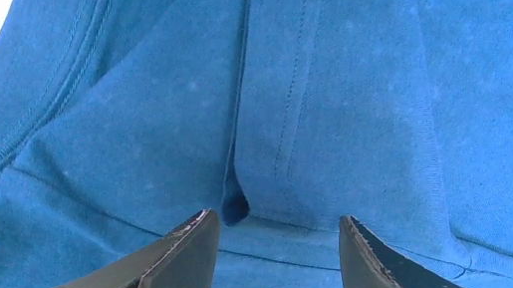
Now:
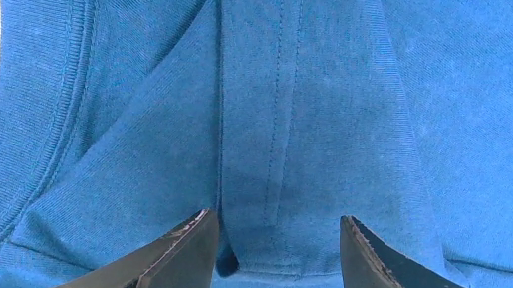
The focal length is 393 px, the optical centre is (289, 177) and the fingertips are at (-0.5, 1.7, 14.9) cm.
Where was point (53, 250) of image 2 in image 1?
[56, 181]
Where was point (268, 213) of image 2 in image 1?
[279, 163]
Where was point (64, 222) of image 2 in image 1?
[70, 153]
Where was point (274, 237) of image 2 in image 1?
[285, 188]
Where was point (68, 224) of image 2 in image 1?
[73, 156]
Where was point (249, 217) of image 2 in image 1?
[260, 164]
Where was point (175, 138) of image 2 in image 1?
[195, 69]
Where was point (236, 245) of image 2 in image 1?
[247, 190]
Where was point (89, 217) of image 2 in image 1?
[97, 150]
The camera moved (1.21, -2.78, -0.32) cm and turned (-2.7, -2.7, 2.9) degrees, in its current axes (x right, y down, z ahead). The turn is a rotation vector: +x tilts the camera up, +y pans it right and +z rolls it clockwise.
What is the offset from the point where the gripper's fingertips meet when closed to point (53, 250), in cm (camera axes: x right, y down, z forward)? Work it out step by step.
Same point in image 1: (56, 181)
Lens distortion: small
With the camera's turn undone = (56, 181) rotated by (2.7, 2.7, -2.9) degrees = (80, 174)
Disparity in y = 174 - 250 = -76 px
Pixels from centre = 174 - 177 = -3 px
Depth = (focal length × move down - pixels from centre × move ahead) / disparity = (393 × (-2.78) - (-3) × (-0.32)) / (-76) = (-1092.54 - 0.96) / (-76) = -1093.5 / (-76) = 14.4 cm
Right of the camera = (x - centre x) × depth / focal length = (53 - 289) × 14.4 / 393 = -8.6 cm
Down from the camera = (y - centre y) × depth / focal length = (250 - 177) × 14.4 / 393 = 2.7 cm
Offset = (right, down, depth) - fingertips = (-8.6, 2.7, 14.4) - (-0.5, 1.7, 14.9) = (-8.1, 1.0, -0.5) cm
Would the fingertips close on that exact spot? no
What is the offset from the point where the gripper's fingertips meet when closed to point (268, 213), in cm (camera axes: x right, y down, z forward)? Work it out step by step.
Same point in image 1: (279, 163)
Lens distortion: small
With the camera's turn undone = (279, 163) rotated by (2.7, 2.7, -2.9) degrees = (296, 144)
Disparity in y = 144 - 213 = -69 px
Pixels from centre = 144 - 177 = -33 px
Depth = (focal length × move down - pixels from centre × move ahead) / disparity = (393 × (-2.78) - (-33) × (-0.32)) / (-69) = (-1092.54 - 10.56) / (-69) = -1103.1 / (-69) = 16.0 cm
Right of the camera = (x - centre x) × depth / focal length = (268 - 289) × 16.0 / 393 = -0.9 cm
Down from the camera = (y - centre y) × depth / focal length = (213 - 177) × 16.0 / 393 = 1.5 cm
Offset = (right, down, depth) - fingertips = (-0.9, 1.5, 16.0) - (-0.5, 1.7, 14.9) = (-0.4, -0.2, 1.1) cm
Would the fingertips close on that exact spot? maybe
